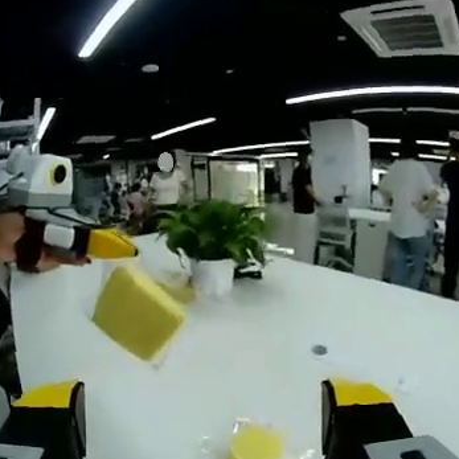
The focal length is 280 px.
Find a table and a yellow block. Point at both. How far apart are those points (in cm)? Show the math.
Table: at (413, 373), depth ≈ 44.3 cm
Yellow block: at (138, 312), depth ≈ 27.2 cm
Gap in the image plane ≈ 55.6 cm
Depth gap = 44.3 - 27.2 = 17.1 cm
Straight-line distance = sqrt(gap in the image plane^2 + depth gap^2) = sqrt(55.6^2 + 17.1^2) = 58.2 cm
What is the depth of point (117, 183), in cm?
574.5
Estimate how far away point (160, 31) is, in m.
2.103
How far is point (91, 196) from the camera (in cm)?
558.6
